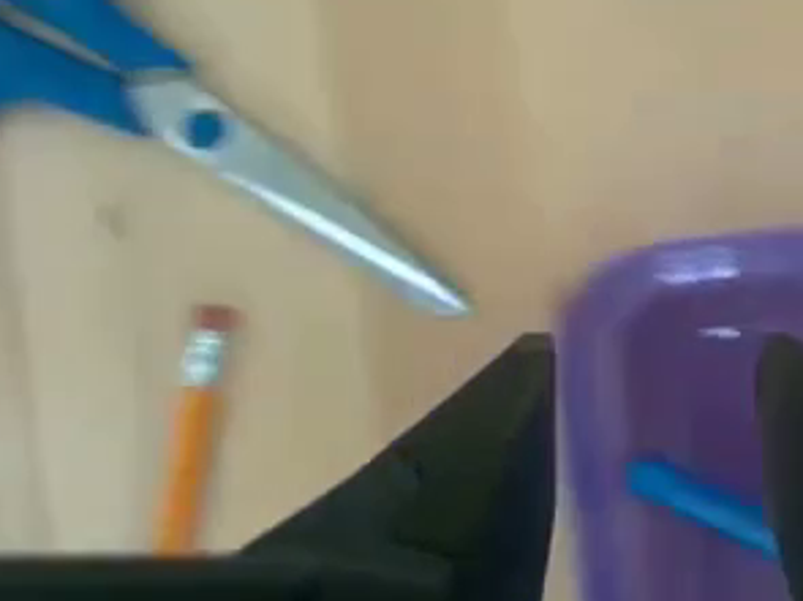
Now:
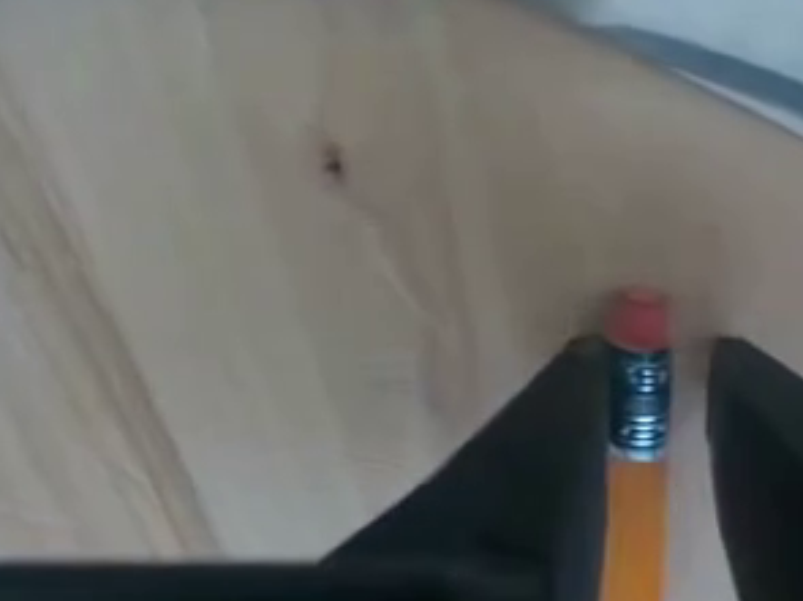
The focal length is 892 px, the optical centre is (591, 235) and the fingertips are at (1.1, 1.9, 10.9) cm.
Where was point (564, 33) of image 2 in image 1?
[208, 172]
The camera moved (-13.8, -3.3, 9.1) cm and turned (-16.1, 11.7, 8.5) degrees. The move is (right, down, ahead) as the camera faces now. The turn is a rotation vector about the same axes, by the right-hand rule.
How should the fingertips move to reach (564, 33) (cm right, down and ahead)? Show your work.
In image 1: (208, 172)
Lens distortion: small
Corrected for the turn = (208, 172) rotated by (16.1, -11.7, -8.5) degrees = (-90, -32)
Parallax in x = -90 − 564 = -654 px
Pixels from centre = -90 − 591 = -681 px
Depth = (focal length × move right − pixels from centre × move ahead) / parallax = (892 × (-13.8) − (-681) × 9.1) / (-654) = (-12309.6 − (-6197.1)) / (-654) = -6112.5 / (-654) = 9.3 cm
Right of the camera = (x − centre x) × depth / focal length = (564 − 591) × 9.3 / 892 = -0.3 cm
Down from the camera = (y − centre y) × depth / focal length = (33 − 235) × 9.3 / 892 = -2.1 cm
From the fingertips = (right, down, depth) − fingertips = (-0.3, -2.1, 9.3) − (1.1, 1.9, 10.9) = (-1.4, -4.0, -1.6) cm
Is that point where the fingertips would close? no
